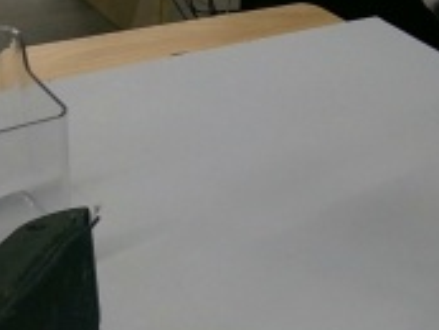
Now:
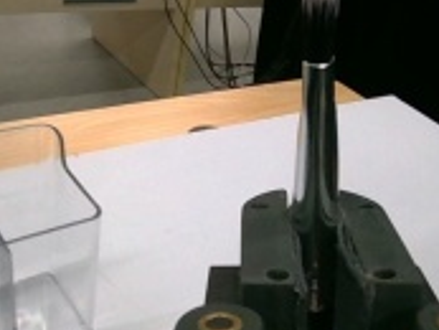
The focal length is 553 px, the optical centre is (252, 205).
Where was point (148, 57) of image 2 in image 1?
[128, 5]
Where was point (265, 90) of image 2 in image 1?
[245, 16]
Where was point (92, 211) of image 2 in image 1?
[58, 110]
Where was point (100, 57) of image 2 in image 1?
[79, 9]
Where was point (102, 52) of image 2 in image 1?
[82, 3]
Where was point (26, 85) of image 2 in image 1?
hidden
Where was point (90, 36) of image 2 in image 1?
out of view
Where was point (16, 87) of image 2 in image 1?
out of view
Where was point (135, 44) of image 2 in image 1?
out of view
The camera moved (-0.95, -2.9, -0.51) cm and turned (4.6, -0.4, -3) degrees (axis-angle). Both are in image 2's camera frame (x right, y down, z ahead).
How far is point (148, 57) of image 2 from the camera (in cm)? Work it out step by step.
In image 1: (128, 5)
Lens distortion: small
Without the rotation = (128, 5) rotated by (-4.6, 0.4, 3) degrees = (144, 48)
Disparity in y = 48 − 57 = -9 px, too small to triangulate
Estimated depth ≈ 184.7 cm
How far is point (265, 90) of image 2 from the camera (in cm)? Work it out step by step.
In image 1: (245, 16)
Lens distortion: small
Without the rotation = (245, 16) rotated by (-4.6, 0.4, 3) degrees = (258, 64)
Disparity in y = 64 − 90 = -26 px
Pixels from centre = 64 − 205 = -141 px
Depth = (focal length × move down − pixels from centre × move ahead) / disparity = (553 × (-2.9) − (-141) × (-0.51)) / (-26) = (-1603.7 − 71.91) / (-26) = -1675.61 / (-26) = 64.4 cm
